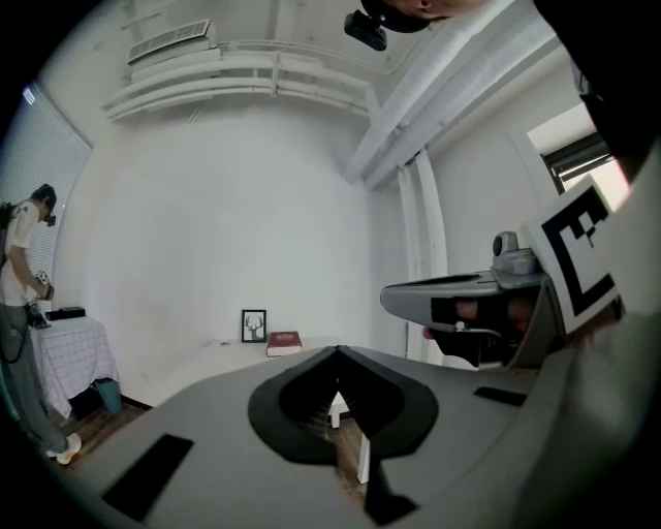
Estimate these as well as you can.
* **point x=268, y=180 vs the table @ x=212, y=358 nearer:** The table @ x=212, y=358
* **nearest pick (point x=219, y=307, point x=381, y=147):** Point x=219, y=307
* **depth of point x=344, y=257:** 1120 millimeters
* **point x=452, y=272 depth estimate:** 844 millimeters
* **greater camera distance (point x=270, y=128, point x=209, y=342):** Point x=270, y=128
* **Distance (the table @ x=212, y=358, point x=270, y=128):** 1773 millimeters
